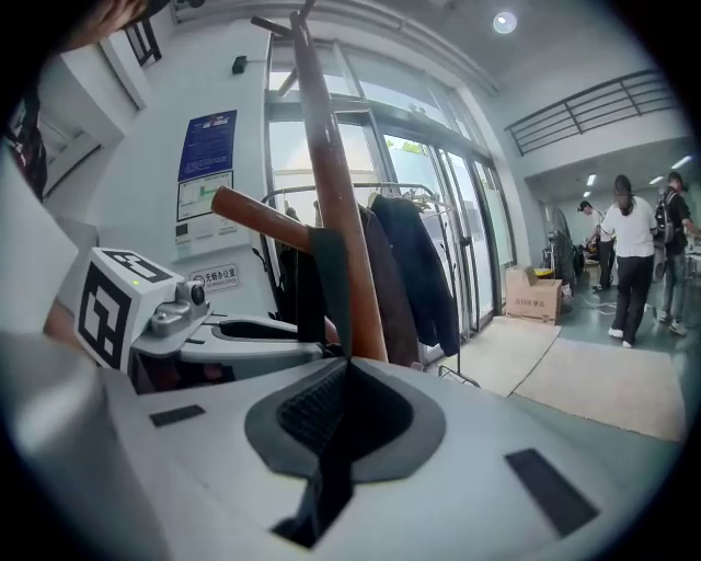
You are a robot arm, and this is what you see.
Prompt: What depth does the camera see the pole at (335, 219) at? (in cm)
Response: 13.2 cm, roughly.

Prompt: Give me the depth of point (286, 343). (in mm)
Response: Point (286, 343) sits about 117 mm away.

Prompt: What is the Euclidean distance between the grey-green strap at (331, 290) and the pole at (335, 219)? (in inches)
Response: I'd say 2.4 in.

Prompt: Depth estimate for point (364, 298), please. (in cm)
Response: About 13.6 cm from the camera.

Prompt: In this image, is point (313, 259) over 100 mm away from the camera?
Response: yes

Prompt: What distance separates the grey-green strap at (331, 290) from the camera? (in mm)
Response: 113 mm, roughly.

